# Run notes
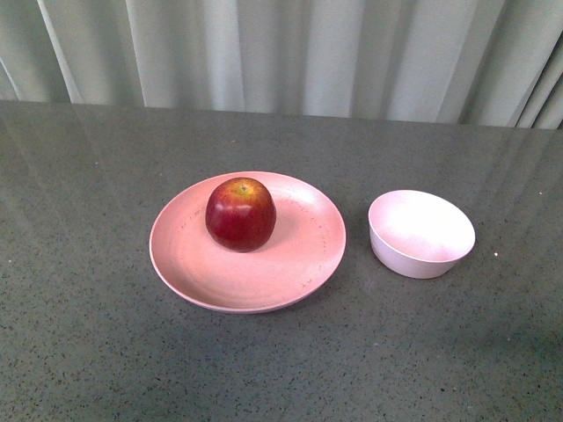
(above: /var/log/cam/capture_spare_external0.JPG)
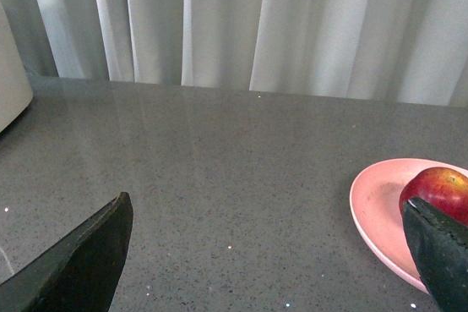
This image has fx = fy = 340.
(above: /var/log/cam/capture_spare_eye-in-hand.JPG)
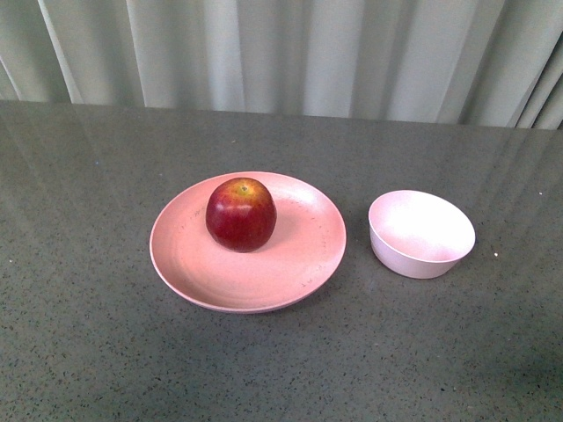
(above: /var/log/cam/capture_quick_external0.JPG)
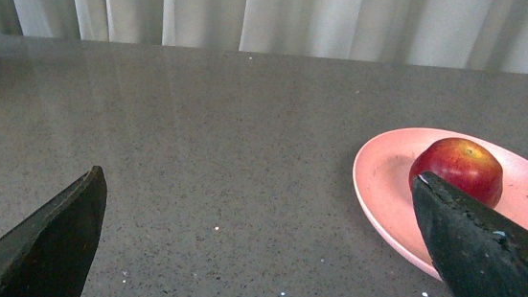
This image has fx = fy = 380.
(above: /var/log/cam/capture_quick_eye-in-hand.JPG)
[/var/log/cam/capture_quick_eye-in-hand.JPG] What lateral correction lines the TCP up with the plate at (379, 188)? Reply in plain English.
17.1 cm to the right to line up with the plate at (379, 188).
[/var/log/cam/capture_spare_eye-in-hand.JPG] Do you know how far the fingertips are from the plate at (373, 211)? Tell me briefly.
Around 37.6 cm to the plate at (373, 211).
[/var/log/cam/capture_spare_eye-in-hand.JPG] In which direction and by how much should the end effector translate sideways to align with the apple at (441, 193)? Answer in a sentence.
It comes to 22.0 cm to the right.
